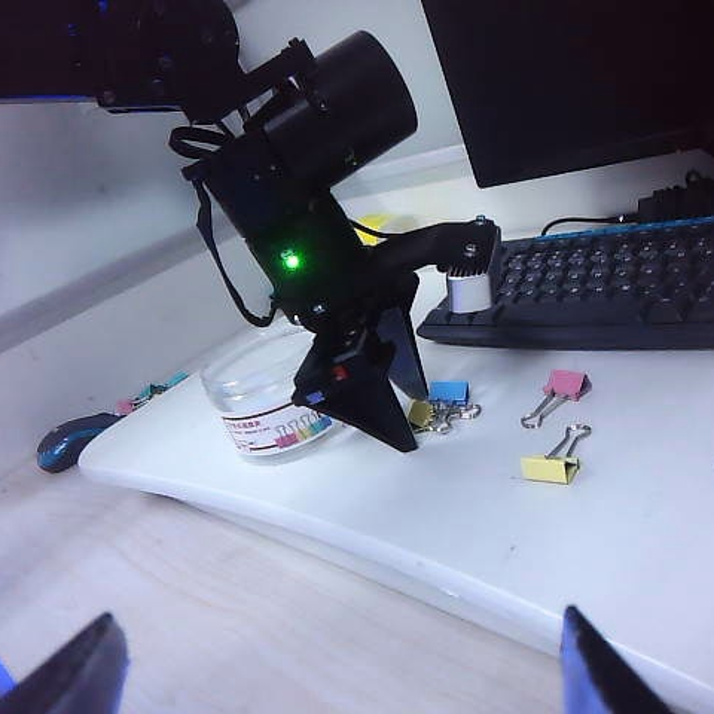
[request] Left of the end effector or right of it, where's the yellow clip located at column 551, row 467?
[reply] right
[request] Advance the TCP 5 inches along its approach direction: would it remain short of the yellow clip located at column 551, row 467? (yes/no)
[reply] yes
